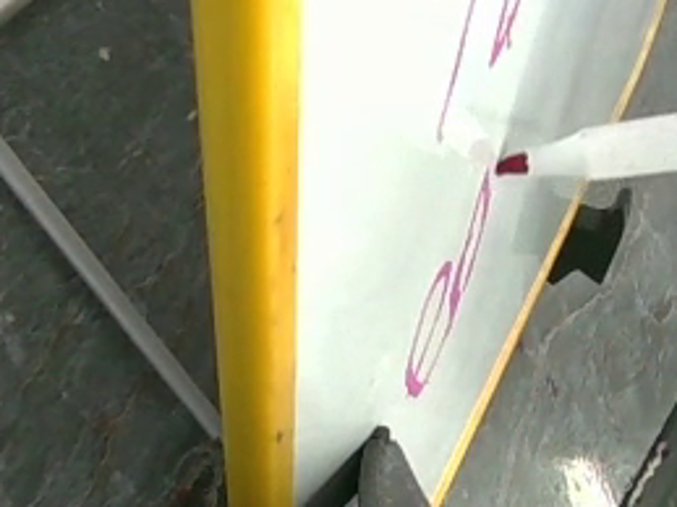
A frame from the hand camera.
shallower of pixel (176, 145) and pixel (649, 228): Pixel (176, 145).
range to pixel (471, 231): 15.8 cm.
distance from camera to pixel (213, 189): 7.5 cm.
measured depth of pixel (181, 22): 24.4 cm.
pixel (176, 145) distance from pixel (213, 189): 16.5 cm.
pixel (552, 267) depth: 34.0 cm.
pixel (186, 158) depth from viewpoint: 23.8 cm.
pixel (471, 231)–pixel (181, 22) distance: 11.4 cm.
